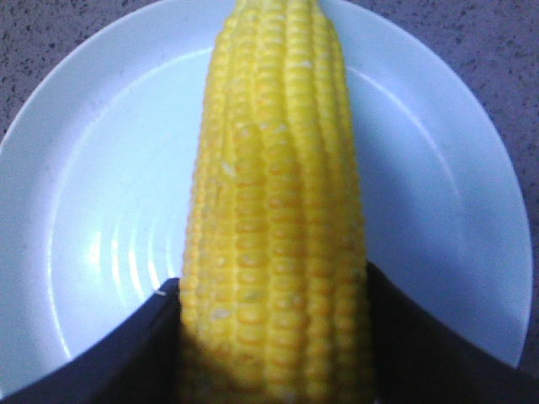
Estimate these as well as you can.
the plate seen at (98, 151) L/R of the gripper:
left
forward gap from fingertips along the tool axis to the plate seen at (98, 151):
57 mm
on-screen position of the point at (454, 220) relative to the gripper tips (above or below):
above
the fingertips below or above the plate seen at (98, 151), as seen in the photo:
below
